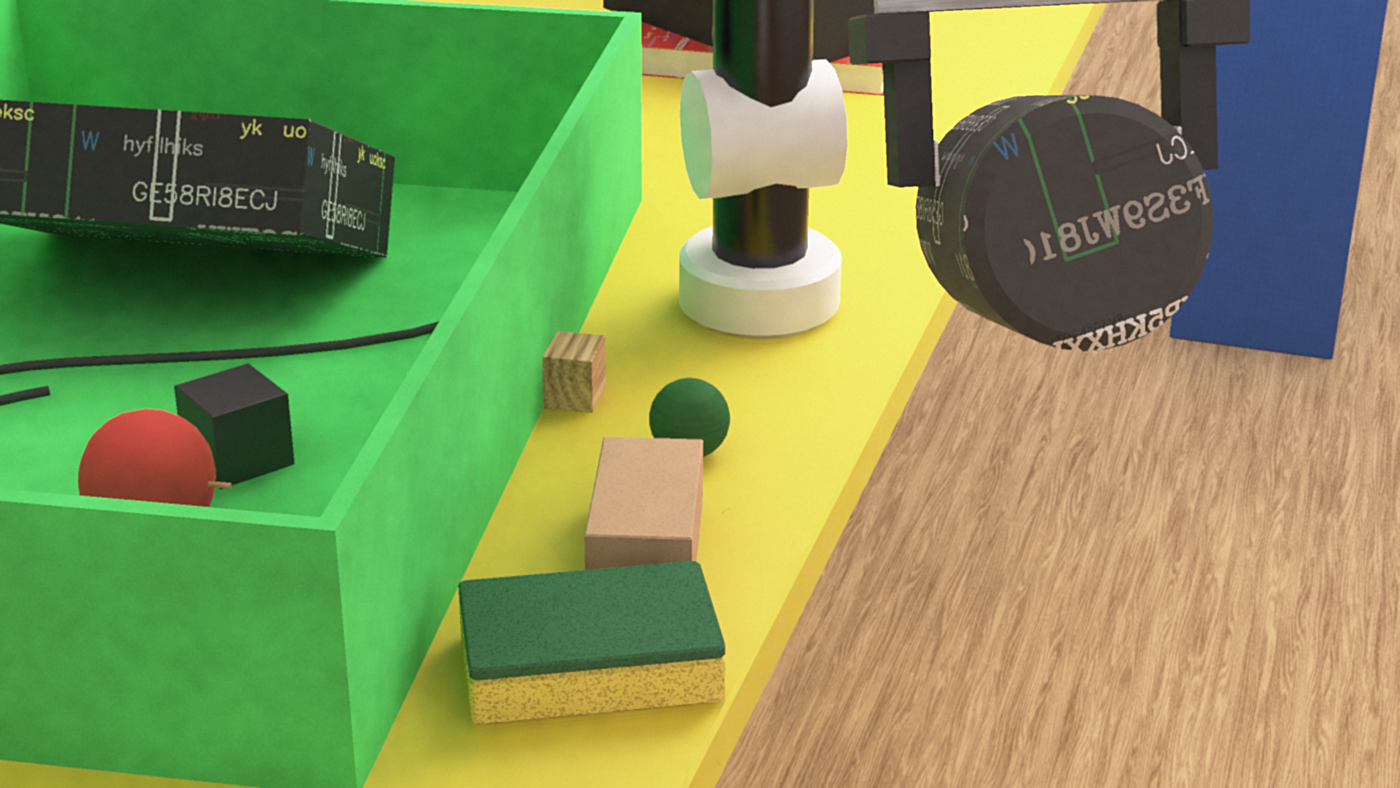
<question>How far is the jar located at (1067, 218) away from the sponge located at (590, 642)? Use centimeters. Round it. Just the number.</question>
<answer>27</answer>
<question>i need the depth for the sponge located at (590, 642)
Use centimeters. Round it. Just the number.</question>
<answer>89</answer>
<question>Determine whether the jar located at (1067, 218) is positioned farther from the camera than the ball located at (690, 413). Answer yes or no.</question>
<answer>No</answer>
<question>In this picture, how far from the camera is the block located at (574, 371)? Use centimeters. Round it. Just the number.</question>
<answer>112</answer>
